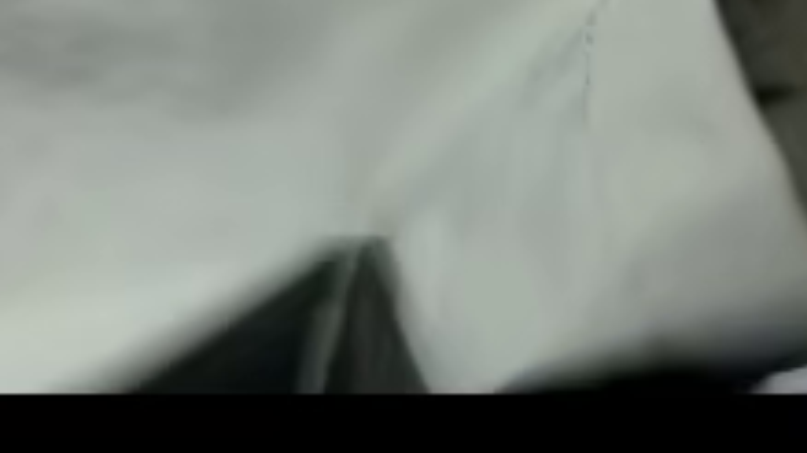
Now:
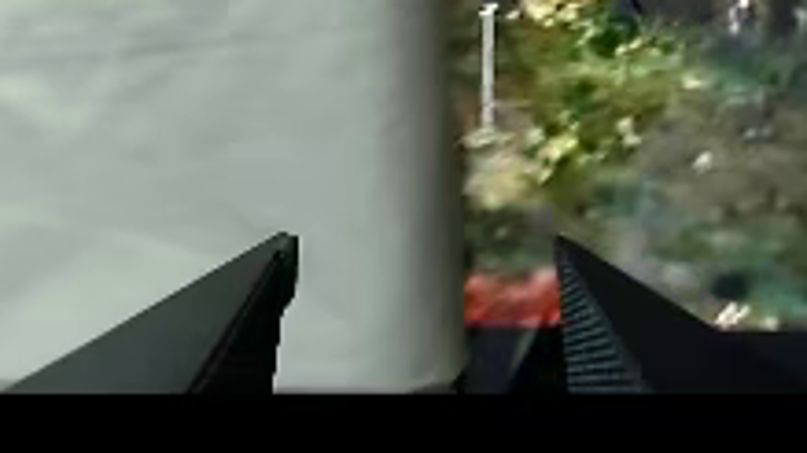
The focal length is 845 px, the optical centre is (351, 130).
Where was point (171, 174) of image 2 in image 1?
out of view
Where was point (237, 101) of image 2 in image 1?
out of view
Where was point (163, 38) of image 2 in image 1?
out of view
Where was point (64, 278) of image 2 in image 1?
out of view
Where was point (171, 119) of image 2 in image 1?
out of view
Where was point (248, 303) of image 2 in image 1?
on the gripper
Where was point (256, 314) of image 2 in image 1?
on the gripper
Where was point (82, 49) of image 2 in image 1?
out of view
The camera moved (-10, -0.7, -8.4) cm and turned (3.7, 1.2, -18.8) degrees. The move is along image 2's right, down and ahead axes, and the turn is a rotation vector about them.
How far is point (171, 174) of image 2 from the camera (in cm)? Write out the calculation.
In image 1: out of view, so can't triangulate
Depth by eye ≈ 32.2 cm
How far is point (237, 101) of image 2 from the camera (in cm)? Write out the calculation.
In image 1: out of view, so can't triangulate
Depth by eye ≈ 31.0 cm
